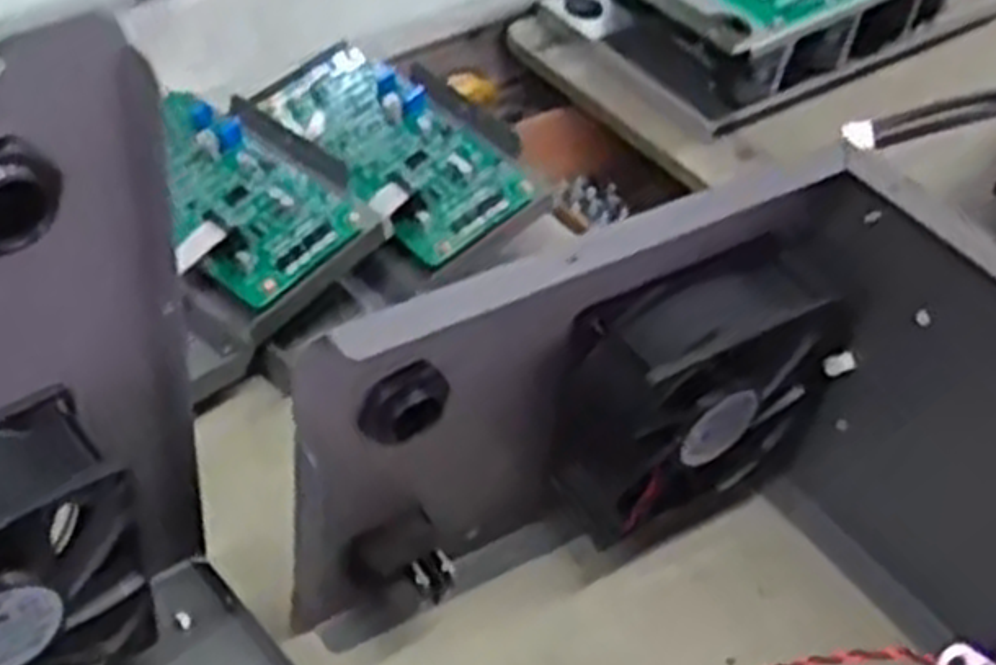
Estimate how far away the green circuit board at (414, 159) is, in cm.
58.2
